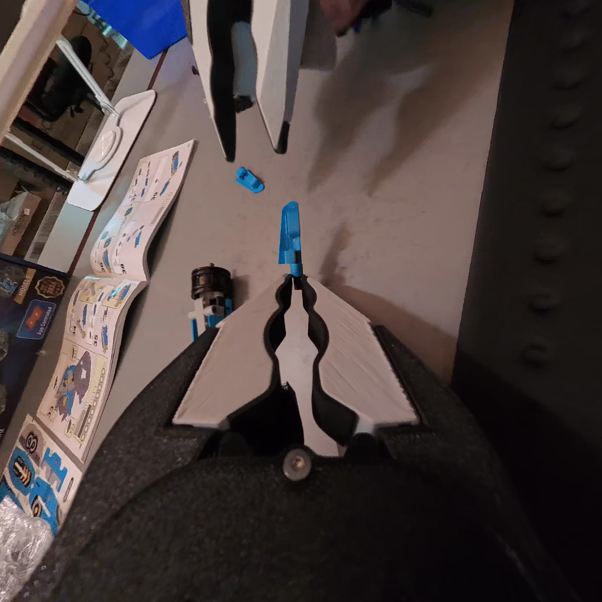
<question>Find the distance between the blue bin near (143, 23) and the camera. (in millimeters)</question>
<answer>414</answer>
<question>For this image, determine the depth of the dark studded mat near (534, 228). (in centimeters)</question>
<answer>10.9</answer>
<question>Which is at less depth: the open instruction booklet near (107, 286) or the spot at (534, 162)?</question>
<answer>spot at (534, 162)</answer>
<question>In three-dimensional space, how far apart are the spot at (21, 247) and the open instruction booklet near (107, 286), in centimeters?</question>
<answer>381.9</answer>
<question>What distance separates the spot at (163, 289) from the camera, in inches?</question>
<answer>10.2</answer>
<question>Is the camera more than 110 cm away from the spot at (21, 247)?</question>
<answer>Yes</answer>
